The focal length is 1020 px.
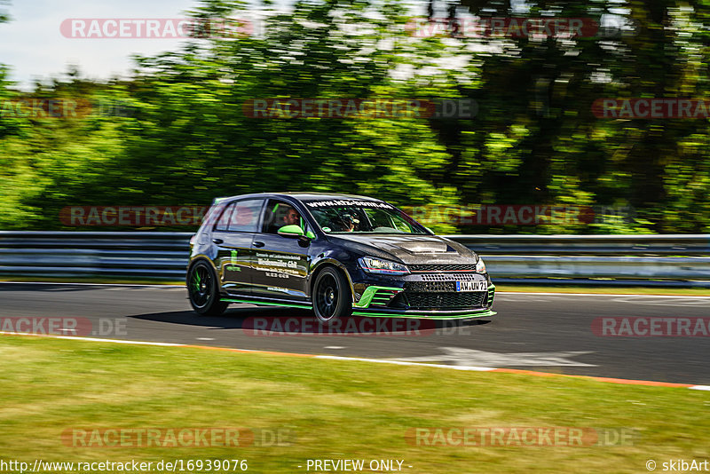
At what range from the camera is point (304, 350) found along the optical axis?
990 centimetres

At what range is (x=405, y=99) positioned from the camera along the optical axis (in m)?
22.4

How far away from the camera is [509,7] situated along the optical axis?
75.0ft

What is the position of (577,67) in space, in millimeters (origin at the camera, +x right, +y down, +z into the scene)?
(4971, -3781, 22719)

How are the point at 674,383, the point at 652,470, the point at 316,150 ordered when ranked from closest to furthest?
the point at 652,470, the point at 674,383, the point at 316,150

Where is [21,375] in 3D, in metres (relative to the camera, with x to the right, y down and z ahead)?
(-2.69, 1.12, 8.21)

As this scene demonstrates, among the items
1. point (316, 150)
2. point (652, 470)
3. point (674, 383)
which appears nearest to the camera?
point (652, 470)

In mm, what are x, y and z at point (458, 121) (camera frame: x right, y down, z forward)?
(2347, -2629, 23062)

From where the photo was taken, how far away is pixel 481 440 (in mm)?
5746

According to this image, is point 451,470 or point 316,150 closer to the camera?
point 451,470

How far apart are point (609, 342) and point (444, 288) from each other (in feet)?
6.25

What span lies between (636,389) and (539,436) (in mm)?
1907

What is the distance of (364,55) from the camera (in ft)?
73.8

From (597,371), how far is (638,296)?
7232 mm

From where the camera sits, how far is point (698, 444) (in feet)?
18.6

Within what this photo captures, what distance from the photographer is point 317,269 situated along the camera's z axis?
11.8m

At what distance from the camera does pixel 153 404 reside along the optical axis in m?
6.93

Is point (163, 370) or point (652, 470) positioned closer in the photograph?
point (652, 470)

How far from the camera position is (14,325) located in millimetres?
12133

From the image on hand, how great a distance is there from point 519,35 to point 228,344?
48.1 feet

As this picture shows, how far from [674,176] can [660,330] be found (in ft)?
39.7

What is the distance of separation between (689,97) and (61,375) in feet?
57.0

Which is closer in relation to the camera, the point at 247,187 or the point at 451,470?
the point at 451,470
